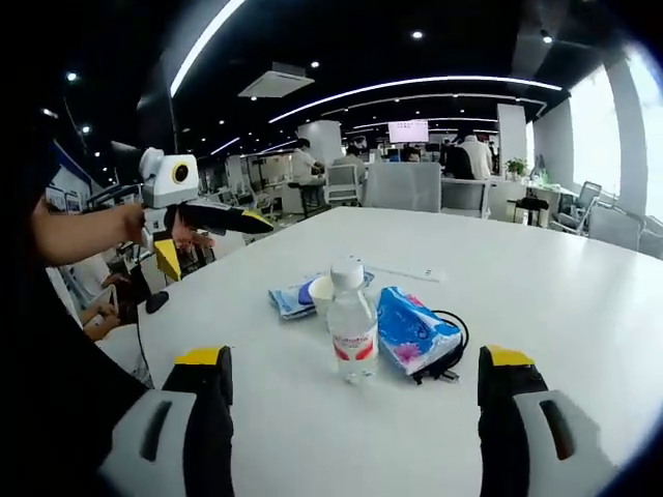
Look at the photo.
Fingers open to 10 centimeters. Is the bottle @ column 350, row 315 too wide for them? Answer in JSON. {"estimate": false}
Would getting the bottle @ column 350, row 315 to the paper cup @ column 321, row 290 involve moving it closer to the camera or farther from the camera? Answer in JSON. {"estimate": "farther"}
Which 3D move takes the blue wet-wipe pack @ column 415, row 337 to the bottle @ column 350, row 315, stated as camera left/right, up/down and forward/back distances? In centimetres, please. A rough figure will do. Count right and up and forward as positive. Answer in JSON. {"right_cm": -9, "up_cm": 5, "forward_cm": -6}
